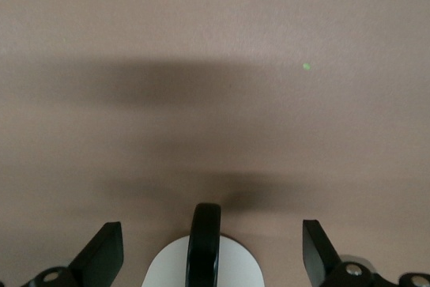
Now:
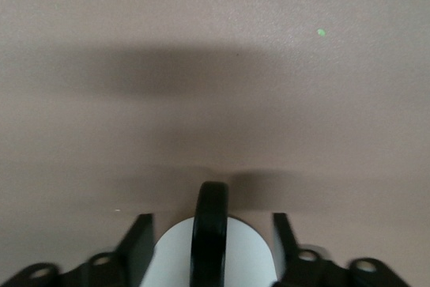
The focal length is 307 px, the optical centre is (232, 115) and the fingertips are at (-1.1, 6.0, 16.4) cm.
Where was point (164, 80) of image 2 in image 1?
[158, 91]
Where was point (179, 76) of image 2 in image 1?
[173, 88]
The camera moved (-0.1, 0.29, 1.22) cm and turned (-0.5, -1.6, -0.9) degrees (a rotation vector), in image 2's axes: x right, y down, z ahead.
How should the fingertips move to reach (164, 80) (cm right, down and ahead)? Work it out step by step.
Match in image 1: (158, 91)
Lens distortion: small
Corrected for the turn = (158, 91) rotated by (0.5, 1.6, 0.9) degrees = (167, 87)
Parallax in y = 87 - 80 = 7 px, too small to triangulate
Depth by eye ~ 19.0 cm
Right of the camera = (x - centre x) * depth / focal length = (164 - 232) * 19.0 / 307 = -4.2 cm
Down from the camera = (y - centre y) * depth / focal length = (80 - 115) * 19.0 / 307 = -2.2 cm
From the fingertips = (right, down, depth) - fingertips = (-4.2, -2.2, 19.0) - (-1.1, 6.0, 16.4) = (-3.1, -8.2, 2.6) cm
Between the fingers? no
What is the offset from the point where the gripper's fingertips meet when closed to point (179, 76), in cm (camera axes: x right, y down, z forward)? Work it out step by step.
Match in image 1: (173, 88)
Lens distortion: small
Corrected for the turn = (173, 88) rotated by (0.5, 1.6, 0.9) degrees = (182, 85)
Parallax in y = 85 - 76 = 9 px, too small to triangulate
Depth by eye ~ 18.9 cm
Right of the camera = (x - centre x) * depth / focal length = (179 - 232) * 18.9 / 307 = -3.3 cm
Down from the camera = (y - centre y) * depth / focal length = (76 - 115) * 18.9 / 307 = -2.4 cm
From the fingertips = (right, down, depth) - fingertips = (-3.3, -2.4, 18.9) - (-1.1, 6.0, 16.4) = (-2.2, -8.4, 2.5) cm
Between the fingers? no
